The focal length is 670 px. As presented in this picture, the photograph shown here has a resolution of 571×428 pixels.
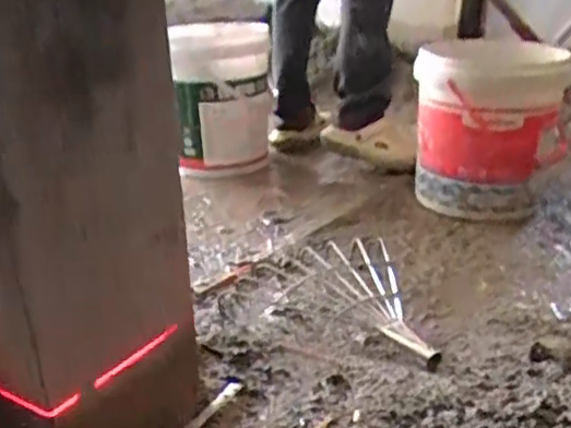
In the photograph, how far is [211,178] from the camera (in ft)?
5.506

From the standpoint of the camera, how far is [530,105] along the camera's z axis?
136.4 cm

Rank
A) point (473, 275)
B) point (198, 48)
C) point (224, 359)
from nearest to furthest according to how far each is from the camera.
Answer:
1. point (224, 359)
2. point (473, 275)
3. point (198, 48)

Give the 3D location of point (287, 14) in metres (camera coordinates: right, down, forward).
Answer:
(0.006, -0.584, 1.973)

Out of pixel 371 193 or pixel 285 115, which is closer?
pixel 371 193

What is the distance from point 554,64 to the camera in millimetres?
1438

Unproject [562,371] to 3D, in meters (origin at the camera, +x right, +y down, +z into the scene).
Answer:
(0.375, 0.214, 0.921)

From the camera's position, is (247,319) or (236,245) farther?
(236,245)

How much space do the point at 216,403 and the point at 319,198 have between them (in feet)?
2.670

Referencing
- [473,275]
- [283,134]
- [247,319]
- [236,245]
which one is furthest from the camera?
[283,134]

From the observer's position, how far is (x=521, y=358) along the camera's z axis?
0.953 m

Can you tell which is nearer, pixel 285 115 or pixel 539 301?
pixel 539 301

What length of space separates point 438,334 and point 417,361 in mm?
112

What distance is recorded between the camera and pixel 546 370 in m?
0.926

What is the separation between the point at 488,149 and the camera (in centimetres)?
140.4

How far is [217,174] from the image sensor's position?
1711 millimetres

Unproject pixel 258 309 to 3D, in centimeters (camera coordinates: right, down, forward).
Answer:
(-4.4, 15.5, 108.8)

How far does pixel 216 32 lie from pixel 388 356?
3.266ft

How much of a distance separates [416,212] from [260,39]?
0.714m

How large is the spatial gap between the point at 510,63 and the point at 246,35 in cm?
70.0

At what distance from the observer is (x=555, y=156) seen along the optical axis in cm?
149.3

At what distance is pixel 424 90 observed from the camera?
1438 millimetres

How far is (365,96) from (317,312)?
0.795 m
